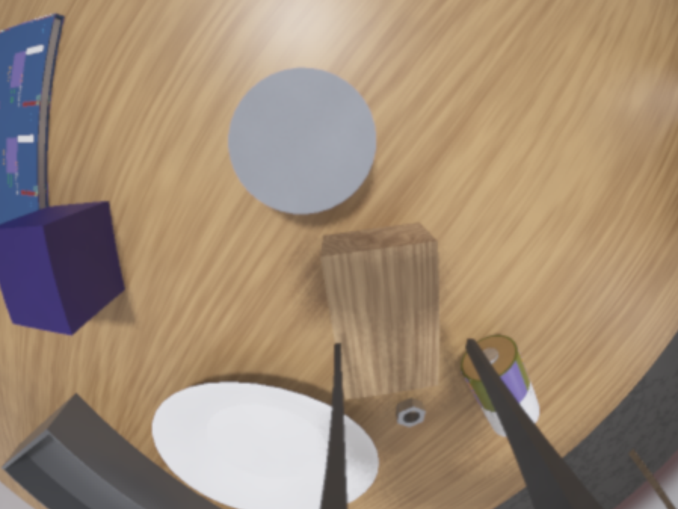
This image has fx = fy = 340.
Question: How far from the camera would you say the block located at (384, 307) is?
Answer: Looking through the camera, the block located at (384, 307) is about 134 millimeters away.

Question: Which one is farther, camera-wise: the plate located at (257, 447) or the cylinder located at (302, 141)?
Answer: Of the two, the plate located at (257, 447) and the cylinder located at (302, 141), the farther is the plate.

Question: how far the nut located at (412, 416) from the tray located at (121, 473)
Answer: The nut located at (412, 416) and the tray located at (121, 473) are 224 millimeters apart.

